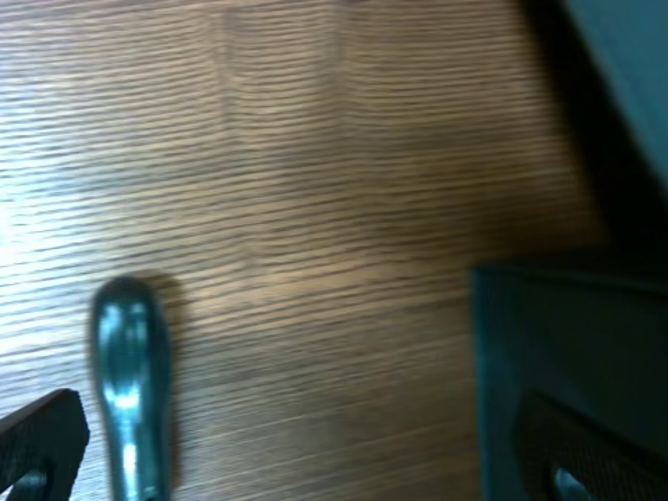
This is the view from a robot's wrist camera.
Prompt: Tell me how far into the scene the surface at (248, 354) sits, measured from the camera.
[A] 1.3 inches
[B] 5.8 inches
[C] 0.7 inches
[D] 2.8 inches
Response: [B]

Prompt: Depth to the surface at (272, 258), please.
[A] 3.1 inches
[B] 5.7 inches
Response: [B]

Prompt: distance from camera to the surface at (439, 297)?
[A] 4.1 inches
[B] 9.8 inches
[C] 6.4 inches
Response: [C]

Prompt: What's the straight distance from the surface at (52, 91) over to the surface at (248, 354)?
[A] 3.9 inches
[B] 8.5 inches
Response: [A]

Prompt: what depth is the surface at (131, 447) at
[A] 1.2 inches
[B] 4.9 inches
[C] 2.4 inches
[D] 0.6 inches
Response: [B]

